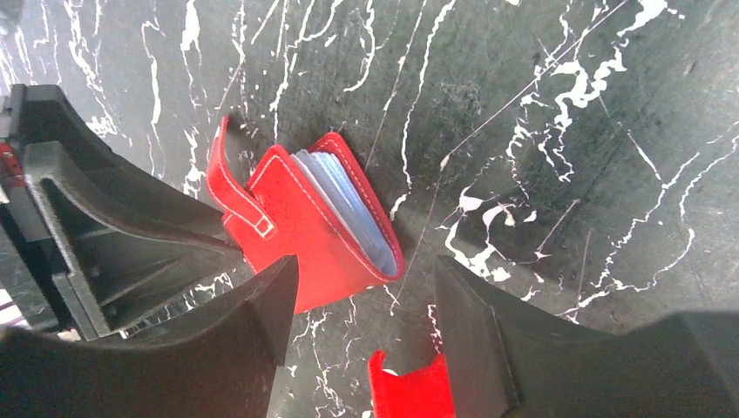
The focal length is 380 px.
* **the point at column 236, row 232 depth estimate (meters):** 0.205
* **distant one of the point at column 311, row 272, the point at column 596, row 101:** point at column 311, row 272
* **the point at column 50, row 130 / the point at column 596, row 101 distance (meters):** 0.228
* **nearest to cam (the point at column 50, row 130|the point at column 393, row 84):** point at column 393, row 84
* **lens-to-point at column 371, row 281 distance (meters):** 0.175
